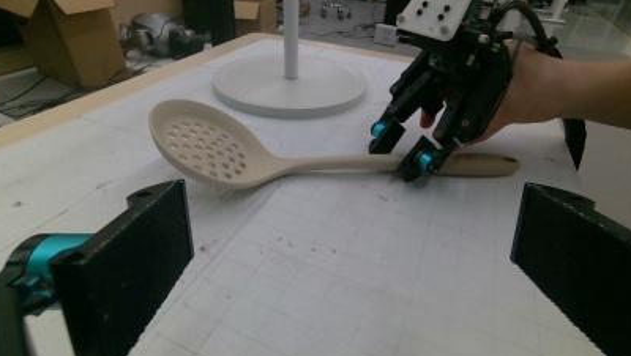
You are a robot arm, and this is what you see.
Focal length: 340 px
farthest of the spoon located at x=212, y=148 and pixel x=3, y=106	pixel x=3, y=106
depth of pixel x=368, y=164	305 mm
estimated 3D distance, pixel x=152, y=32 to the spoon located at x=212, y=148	2392 mm
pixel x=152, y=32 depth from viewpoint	2242 mm
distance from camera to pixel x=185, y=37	2233 mm
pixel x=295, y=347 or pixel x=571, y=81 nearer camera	pixel x=295, y=347
